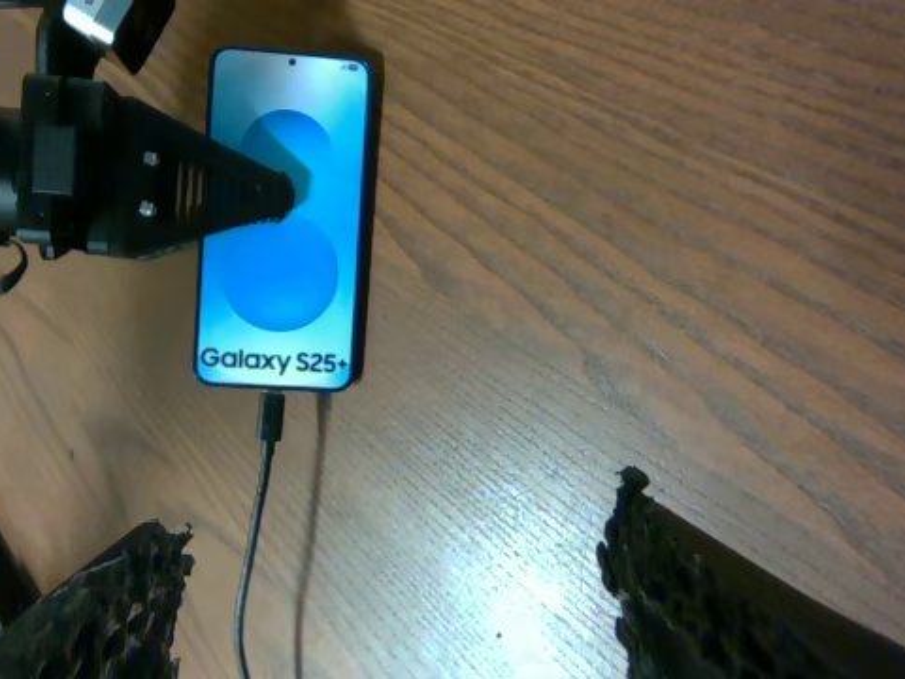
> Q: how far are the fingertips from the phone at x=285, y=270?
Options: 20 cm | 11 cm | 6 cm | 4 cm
20 cm
